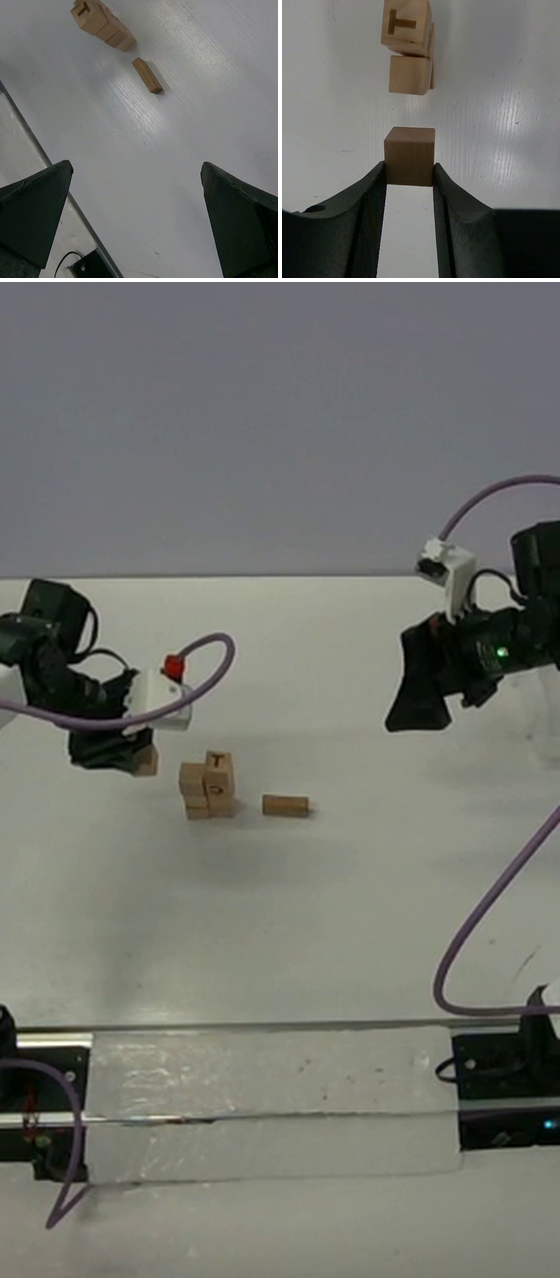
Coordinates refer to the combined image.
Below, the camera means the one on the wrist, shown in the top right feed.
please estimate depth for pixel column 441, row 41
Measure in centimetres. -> approx. 25.9 cm
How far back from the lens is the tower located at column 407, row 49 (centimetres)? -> approx. 15.9 cm
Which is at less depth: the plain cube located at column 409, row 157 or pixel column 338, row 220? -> pixel column 338, row 220
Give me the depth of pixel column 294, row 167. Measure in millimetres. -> approx. 321 mm
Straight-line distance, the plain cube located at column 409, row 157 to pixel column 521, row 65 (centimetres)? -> approx. 19.2 cm
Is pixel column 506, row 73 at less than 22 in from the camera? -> yes
